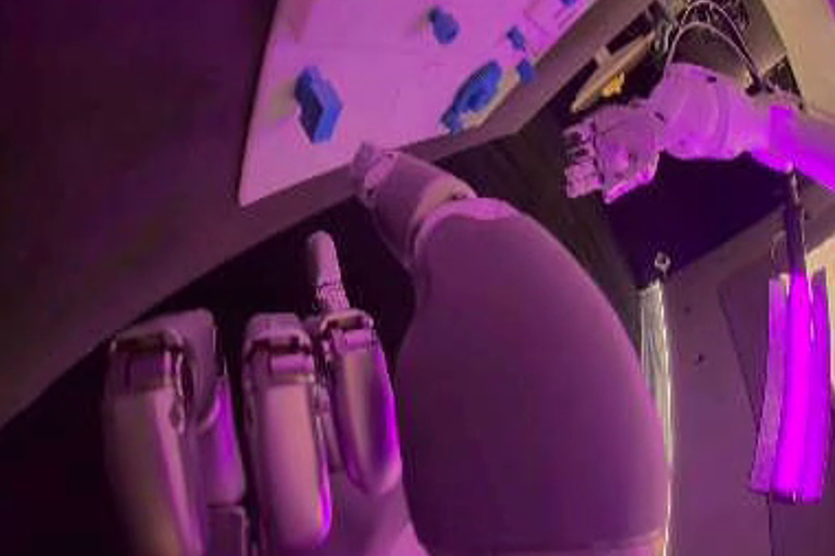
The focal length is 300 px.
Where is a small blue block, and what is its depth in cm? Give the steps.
Position in the image: (319, 108)
Endpoints: (311, 66), (327, 139)
Apparent span = √((327 - 311)² + (139 - 66)²) = 75 px
Actual span ≈ 3.3 cm
Distance from the camera = focal length · actual span / apparent span = 300 · 3.3 / 75 = 13.2 cm
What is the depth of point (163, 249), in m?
0.158
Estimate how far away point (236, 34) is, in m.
0.093
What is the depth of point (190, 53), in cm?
8.3
